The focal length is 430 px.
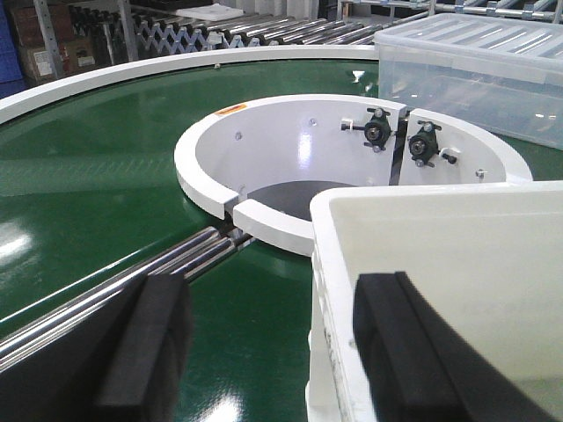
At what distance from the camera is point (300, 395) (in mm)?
433

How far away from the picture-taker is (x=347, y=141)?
3.624ft

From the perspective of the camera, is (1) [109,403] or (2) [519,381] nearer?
(1) [109,403]

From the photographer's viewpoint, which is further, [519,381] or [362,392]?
[519,381]

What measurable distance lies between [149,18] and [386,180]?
2.00 meters

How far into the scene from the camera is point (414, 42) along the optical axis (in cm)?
100.5

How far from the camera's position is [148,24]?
256.0cm

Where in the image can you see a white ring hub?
(290, 132)

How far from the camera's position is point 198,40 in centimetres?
232.9

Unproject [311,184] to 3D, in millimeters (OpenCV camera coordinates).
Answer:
(116, -23, 1165)

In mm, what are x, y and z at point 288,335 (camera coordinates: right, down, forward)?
(22, 163, 497)

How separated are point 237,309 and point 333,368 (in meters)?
0.29

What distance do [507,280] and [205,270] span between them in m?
0.37

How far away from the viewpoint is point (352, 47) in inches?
62.01

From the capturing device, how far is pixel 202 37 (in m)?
2.29

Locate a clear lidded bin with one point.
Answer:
(484, 71)

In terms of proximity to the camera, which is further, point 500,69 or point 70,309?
point 500,69

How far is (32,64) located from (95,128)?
2013mm

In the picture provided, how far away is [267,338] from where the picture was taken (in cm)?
49.6
